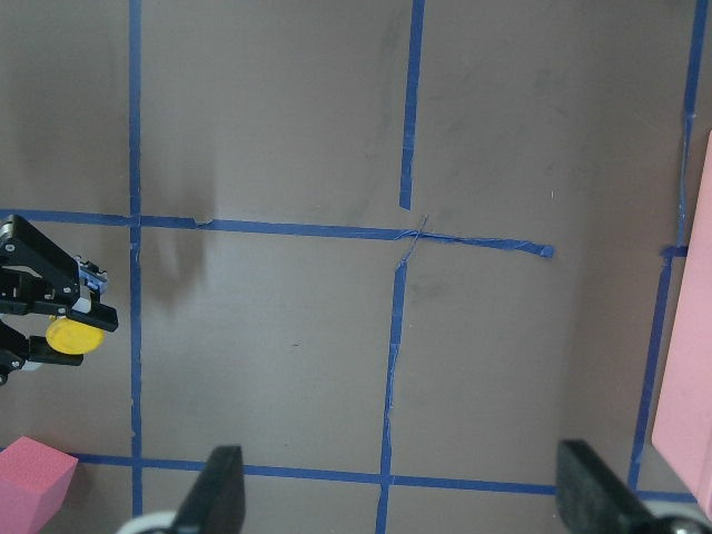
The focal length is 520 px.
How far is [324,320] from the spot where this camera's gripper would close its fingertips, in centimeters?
31.9

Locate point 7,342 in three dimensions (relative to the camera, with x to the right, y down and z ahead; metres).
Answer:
(-0.249, 0.052, 0.365)

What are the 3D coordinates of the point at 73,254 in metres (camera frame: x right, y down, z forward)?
(-0.261, -0.014, 0.475)

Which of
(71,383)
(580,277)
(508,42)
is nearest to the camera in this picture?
(508,42)

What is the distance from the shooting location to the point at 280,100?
0.449 meters

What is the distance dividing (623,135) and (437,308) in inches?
8.63

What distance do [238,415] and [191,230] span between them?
0.591 feet

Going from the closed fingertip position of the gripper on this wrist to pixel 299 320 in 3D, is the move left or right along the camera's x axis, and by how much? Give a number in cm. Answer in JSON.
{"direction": "left", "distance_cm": 6.5}

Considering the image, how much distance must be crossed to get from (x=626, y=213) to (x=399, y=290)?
21.1 centimetres

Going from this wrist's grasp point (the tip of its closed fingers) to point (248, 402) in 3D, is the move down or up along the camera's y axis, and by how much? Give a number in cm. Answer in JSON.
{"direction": "down", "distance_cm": 6.9}

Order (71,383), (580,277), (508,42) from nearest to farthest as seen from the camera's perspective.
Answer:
(508,42)
(580,277)
(71,383)

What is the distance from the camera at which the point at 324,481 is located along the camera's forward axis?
1.641ft

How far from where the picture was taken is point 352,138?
0.452 metres

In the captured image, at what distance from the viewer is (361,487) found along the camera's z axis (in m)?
0.500

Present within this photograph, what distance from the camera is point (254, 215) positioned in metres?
0.465

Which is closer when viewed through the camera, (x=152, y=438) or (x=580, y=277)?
(x=580, y=277)

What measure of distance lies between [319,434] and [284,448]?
0.124 feet

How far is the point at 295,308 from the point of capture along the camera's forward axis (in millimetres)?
476

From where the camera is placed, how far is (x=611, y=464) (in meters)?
0.489

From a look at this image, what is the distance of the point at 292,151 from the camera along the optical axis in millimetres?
455

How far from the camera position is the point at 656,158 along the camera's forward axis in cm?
44.6

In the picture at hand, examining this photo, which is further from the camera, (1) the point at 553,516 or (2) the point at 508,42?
(1) the point at 553,516

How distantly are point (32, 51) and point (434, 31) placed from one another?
35.0 cm

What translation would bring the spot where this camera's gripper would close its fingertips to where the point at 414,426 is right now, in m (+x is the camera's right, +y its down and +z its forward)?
(0.042, 0.092, 0.329)

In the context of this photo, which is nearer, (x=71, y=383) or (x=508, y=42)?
(x=508, y=42)

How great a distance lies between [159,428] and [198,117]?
0.970ft

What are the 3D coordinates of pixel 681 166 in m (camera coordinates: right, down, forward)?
(0.281, -0.089, 0.446)
